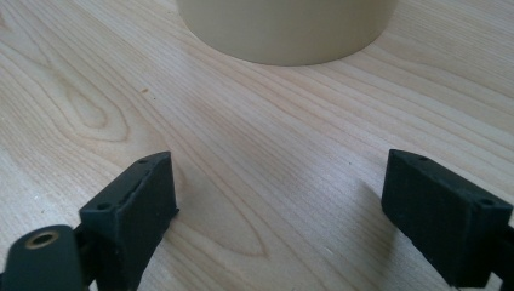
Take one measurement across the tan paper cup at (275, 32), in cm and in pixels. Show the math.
Real size ≈ 10.2 cm
Edge pixels: (193, 32), (381, 32)
Apparent size = 381 - 193 = 188 px
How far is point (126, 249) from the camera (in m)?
0.058
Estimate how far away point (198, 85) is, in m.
0.130
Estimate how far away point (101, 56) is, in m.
0.140
